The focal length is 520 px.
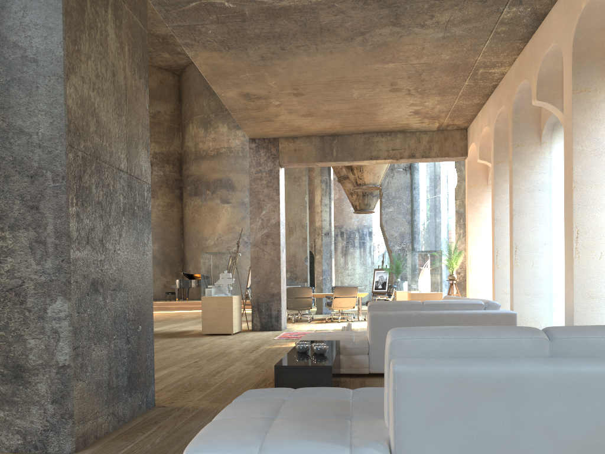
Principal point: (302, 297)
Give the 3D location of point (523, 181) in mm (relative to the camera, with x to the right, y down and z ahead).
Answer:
(3031, -1593, 7131)

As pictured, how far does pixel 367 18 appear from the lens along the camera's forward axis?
578cm

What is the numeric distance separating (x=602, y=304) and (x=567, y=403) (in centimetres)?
420

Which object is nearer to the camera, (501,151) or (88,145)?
(88,145)

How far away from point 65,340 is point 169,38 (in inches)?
899

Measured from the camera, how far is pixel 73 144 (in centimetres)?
279

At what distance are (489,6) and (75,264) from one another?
518cm

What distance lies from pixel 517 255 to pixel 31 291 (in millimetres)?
6253

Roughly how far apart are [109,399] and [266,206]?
25.1 feet

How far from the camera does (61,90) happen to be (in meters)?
2.72

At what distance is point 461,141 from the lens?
9.96 metres

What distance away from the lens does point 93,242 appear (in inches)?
118

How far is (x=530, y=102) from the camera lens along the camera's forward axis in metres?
7.04

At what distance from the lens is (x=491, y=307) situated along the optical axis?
4900 mm

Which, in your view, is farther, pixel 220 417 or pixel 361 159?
pixel 361 159

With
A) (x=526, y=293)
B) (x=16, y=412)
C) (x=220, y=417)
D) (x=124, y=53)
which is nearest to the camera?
(x=220, y=417)

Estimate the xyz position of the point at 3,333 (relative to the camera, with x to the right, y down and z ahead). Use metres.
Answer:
(-1.60, 0.19, 2.78)

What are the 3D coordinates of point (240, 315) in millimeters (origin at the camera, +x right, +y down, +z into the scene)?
(-1218, 354, 10148)

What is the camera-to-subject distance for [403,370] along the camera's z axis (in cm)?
163

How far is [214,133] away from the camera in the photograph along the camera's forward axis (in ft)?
79.2

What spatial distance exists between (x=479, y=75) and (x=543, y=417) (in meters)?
7.06

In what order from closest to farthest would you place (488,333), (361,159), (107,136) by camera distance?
(488,333), (107,136), (361,159)

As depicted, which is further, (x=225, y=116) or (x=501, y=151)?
(x=225, y=116)
